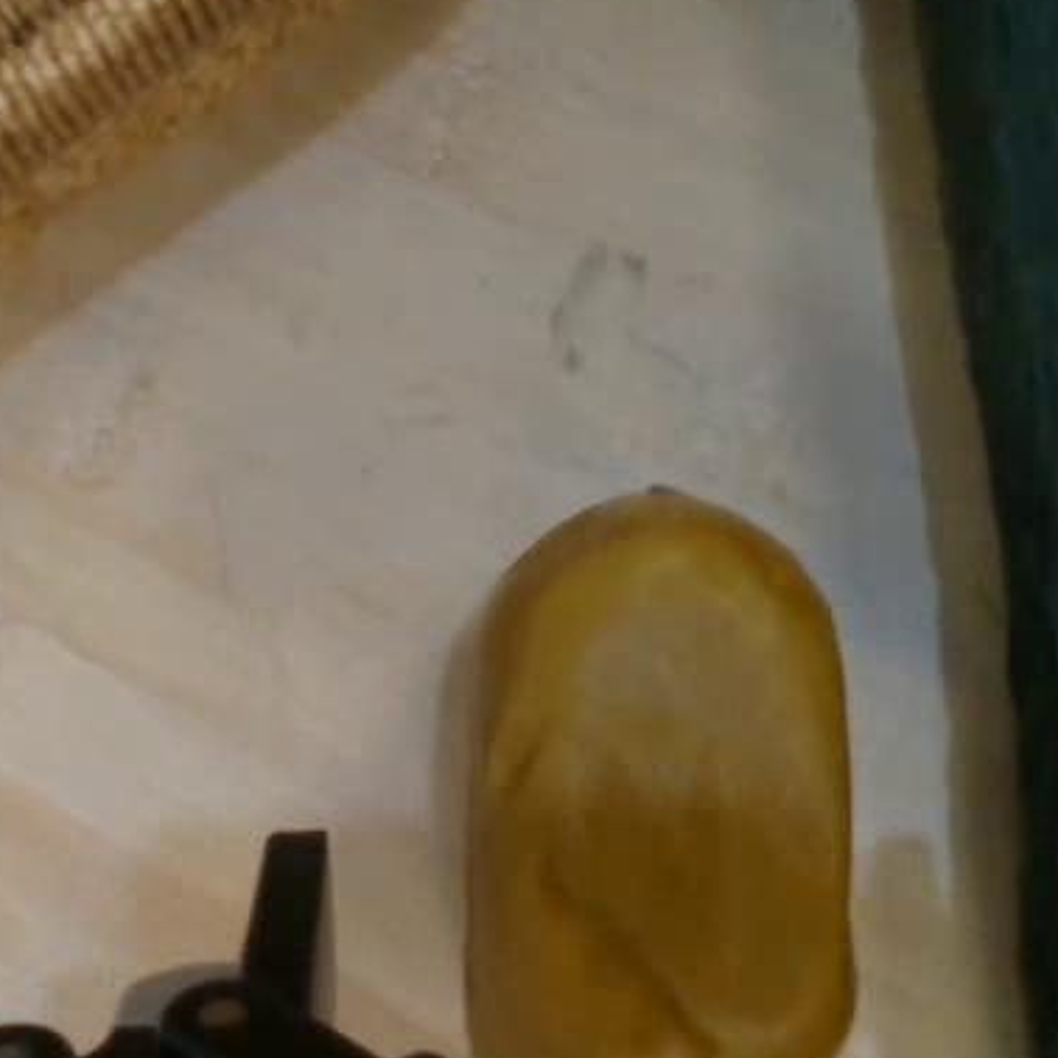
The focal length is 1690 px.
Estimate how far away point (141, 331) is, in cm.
29.9
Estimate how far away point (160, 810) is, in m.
0.286
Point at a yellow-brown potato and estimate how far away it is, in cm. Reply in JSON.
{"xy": [659, 978], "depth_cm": 23.7}
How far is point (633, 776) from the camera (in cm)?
24.2
